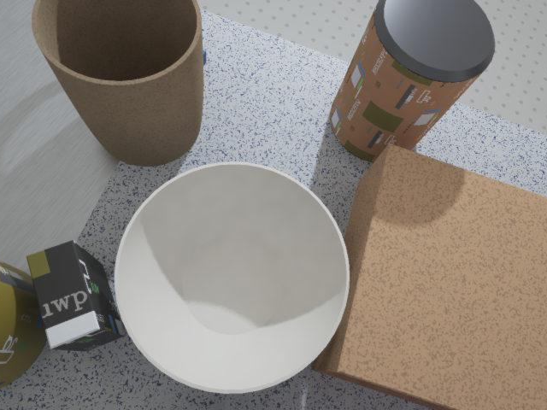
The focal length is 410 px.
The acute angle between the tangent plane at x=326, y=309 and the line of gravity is 24°.
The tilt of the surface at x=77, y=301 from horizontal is 0°.
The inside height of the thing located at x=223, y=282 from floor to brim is 51 millimeters.
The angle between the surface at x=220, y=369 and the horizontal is 60°.
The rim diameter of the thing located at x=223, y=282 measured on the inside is 123 millimeters.
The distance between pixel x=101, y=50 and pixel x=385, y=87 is 189 millimeters.
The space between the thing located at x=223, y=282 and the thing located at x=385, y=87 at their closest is 70 millimeters.
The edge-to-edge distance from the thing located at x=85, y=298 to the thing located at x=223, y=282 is 10 millimeters.
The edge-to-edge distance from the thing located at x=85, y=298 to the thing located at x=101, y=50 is 69 millimeters.
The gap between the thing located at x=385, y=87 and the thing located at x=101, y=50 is 97 millimeters.
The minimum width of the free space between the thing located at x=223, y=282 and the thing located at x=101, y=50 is 33 millimeters.
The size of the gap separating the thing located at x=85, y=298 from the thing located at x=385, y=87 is 191 millimeters.
